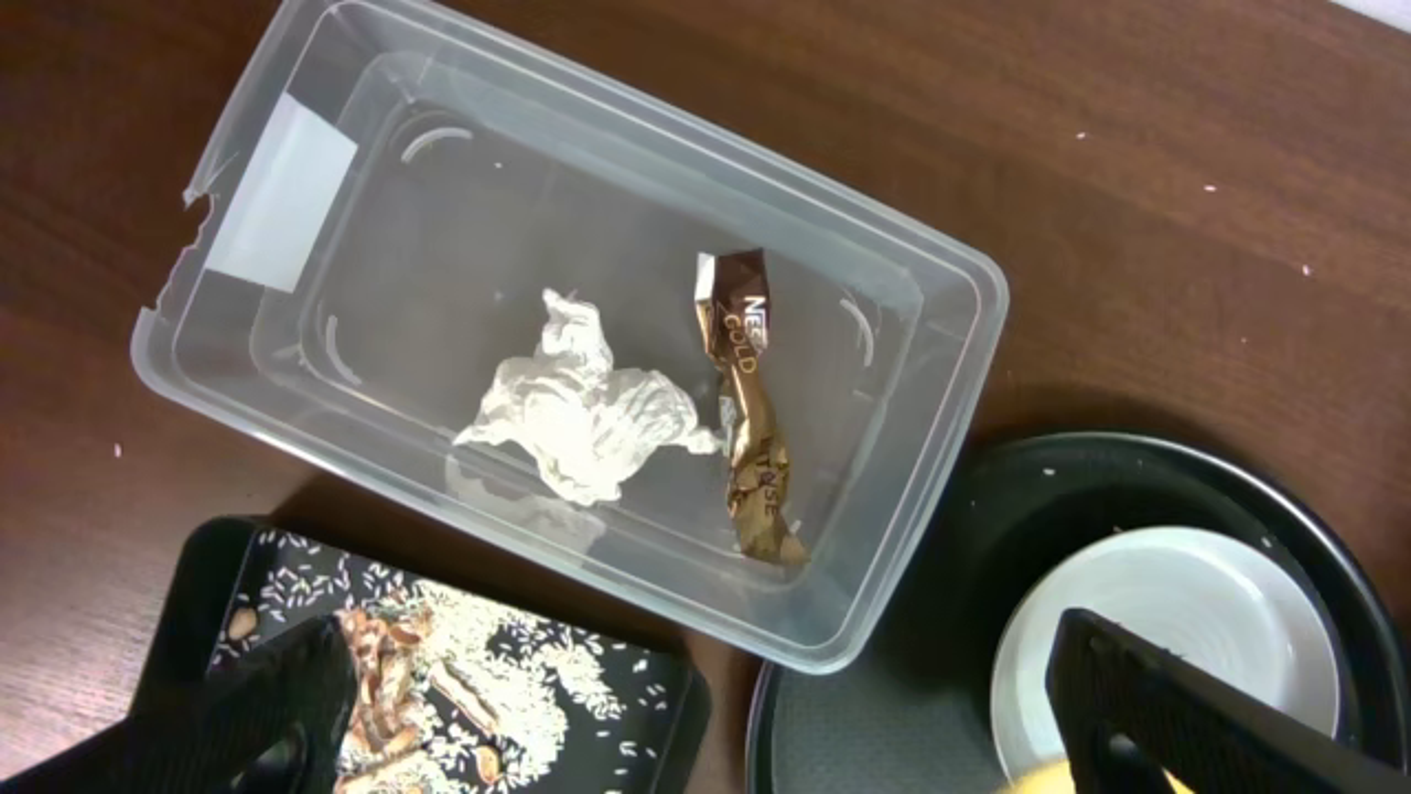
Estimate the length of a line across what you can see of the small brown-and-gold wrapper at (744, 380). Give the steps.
True size: about 15.1 cm
Edge pixels: (726, 257), (771, 561)
Size in pixels = sqrt((771 - 726)^2 + (561 - 257)^2) = 307 px
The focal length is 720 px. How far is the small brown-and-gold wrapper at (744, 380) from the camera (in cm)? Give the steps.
Depth = focal length * true size / size in pixels = 720 * 15.1 / 307 = 35.4 cm
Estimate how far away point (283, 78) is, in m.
0.295
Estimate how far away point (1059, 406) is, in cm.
39.8
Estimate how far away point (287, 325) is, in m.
0.375
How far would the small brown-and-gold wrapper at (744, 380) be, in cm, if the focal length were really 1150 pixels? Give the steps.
Depth = focal length * true size / size in pixels = 1150 * 15.1 / 307 = 56.6 cm
